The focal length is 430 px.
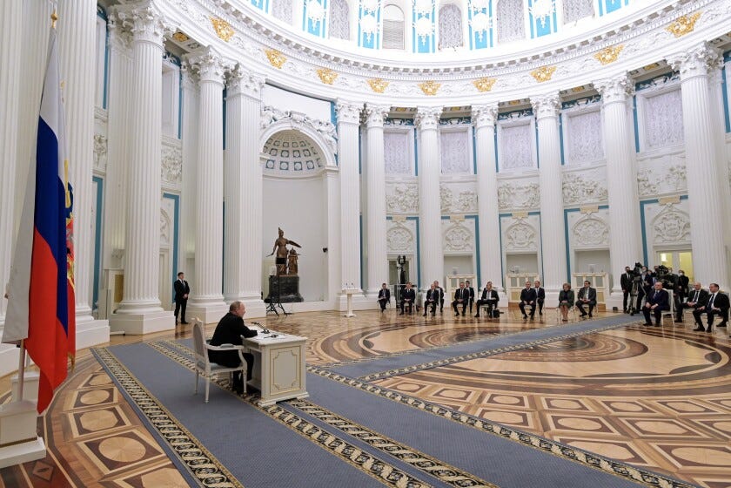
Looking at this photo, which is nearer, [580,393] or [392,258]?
[580,393]

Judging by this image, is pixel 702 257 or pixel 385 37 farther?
pixel 385 37

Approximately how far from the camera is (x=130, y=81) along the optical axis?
10.5 metres

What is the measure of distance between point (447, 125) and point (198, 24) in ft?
34.4

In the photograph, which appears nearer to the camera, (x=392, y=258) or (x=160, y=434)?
(x=160, y=434)

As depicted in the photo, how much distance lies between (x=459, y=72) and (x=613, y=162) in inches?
264

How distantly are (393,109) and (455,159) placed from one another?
3408mm

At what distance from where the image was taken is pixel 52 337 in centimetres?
295

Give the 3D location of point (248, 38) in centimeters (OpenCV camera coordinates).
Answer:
(-366, -640, 1330)

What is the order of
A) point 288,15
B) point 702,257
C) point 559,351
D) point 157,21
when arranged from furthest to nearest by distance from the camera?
point 288,15 → point 702,257 → point 157,21 → point 559,351

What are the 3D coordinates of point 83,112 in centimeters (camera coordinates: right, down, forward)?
(-481, -223, 725)

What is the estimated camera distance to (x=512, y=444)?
10.3 feet

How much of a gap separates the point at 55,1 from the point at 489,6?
15652 mm

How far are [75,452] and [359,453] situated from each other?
2047 mm

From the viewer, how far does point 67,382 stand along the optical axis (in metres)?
4.93

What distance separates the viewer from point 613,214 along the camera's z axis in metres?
14.8

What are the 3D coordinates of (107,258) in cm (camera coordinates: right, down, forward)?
(-598, 33, 986)

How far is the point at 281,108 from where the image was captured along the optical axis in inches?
578

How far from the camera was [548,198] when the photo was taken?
1606cm

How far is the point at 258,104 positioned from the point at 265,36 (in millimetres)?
2336

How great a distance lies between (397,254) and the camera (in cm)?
1750

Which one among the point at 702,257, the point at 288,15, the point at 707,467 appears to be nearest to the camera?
the point at 707,467

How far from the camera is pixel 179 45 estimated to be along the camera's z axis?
1177cm
